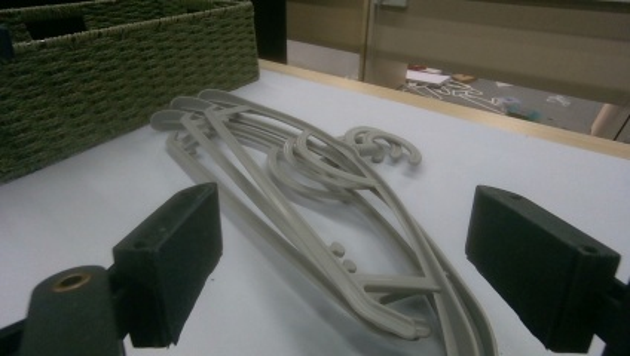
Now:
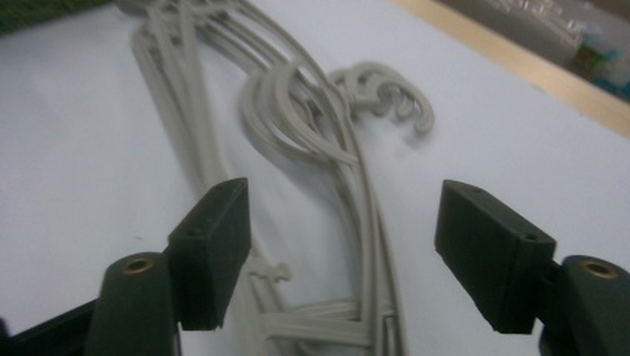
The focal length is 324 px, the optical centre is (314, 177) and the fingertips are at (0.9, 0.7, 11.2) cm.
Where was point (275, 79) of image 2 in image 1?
[294, 144]
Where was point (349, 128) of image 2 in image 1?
[363, 164]
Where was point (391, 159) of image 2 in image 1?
[398, 188]
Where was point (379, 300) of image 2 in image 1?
[437, 265]
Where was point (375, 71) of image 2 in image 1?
[366, 131]
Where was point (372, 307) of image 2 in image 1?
[432, 270]
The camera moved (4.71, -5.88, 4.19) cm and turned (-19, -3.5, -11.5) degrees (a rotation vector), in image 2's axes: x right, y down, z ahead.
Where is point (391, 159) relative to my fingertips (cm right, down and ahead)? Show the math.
In image 1: (398, 188)
Lens distortion: small
Without the rotation = (398, 188) rotated by (19, 3.5, 11.5) degrees = (430, 98)
Parallax in y = 98 - 159 = -61 px
Pixels from centre = 98 - 177 = -79 px
Depth = (focal length * move down - pixels from centre * move ahead) / parallax = (324 * (-5.88) - (-79) * 4.19) / (-61) = (-1905.12 - (-331.01)) / (-61) = -1574.11 / (-61) = 25.8 cm
Right of the camera = (x - centre x) * depth / focal length = (391 - 314) * 25.8 / 324 = 6.1 cm
Down from the camera = (y - centre y) * depth / focal length = (159 - 177) * 25.8 / 324 = -1.4 cm
From the fingertips = (right, down, depth) - fingertips = (6.1, -1.4, 25.8) - (0.9, 0.7, 11.2) = (5.2, -2.1, 14.6) cm
If I closed now, would that point be between the fingertips? no
